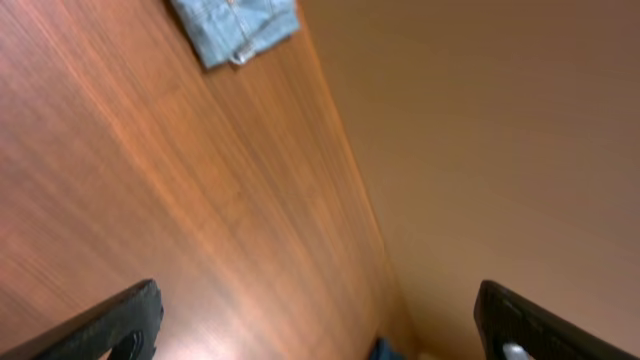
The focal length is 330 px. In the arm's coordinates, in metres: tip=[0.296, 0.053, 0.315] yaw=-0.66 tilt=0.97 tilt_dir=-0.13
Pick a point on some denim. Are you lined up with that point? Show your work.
Denim: at (236, 28)
Going straight down, the gripper lands at: (43, 208)
Error right in the picture ≈ 0.173 m
Error up in the picture ≈ 0.210 m
Picture right, in the arm's axes = (cos(yaw), sin(yaw)) = (cos(-0.66), sin(-0.66)) = (0.790, -0.613)
Picture up, in the arm's axes = (-sin(yaw), cos(yaw)) = (0.613, 0.790)
Move = error right × picture right + error up × picture up = 0.173 × (0.790, -0.613) + 0.210 × (0.613, 0.790) = (0.265, 0.060) m
New position = tip + move = (0.296, 0.053) + (0.265, 0.060) = (0.561, 0.113) m
Length of the move = √(0.265² + 0.060²) = 0.272 m
Lined up (within 0.02 m)? 0.272 ≥ 0.02, so no
